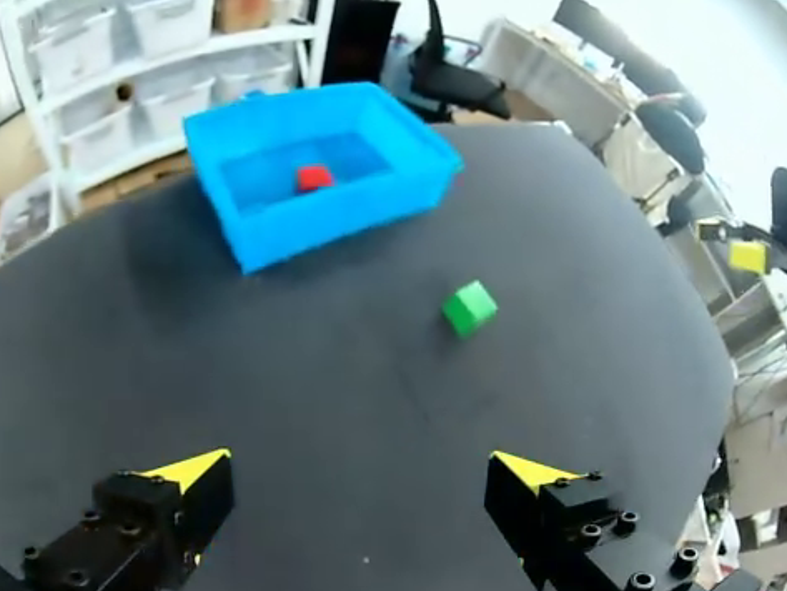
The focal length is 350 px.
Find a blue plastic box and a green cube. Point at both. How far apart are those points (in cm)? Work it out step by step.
Blue plastic box: pixel (228, 135), depth ≈ 30.8 cm
Green cube: pixel (471, 307), depth ≈ 28.1 cm
Difference in the image plane ≈ 29.2 cm
Depth difference = 30.8 − 28.1 = 2.7 cm
Straight-line distance = √(difference in the image plane² + depth difference²) = √(29.2² + 2.7²) = 29.3 cm
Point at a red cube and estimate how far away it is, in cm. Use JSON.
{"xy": [313, 177], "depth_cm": 30.8}
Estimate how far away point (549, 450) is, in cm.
26.7
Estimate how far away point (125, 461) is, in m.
0.20
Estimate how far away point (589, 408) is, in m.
0.29
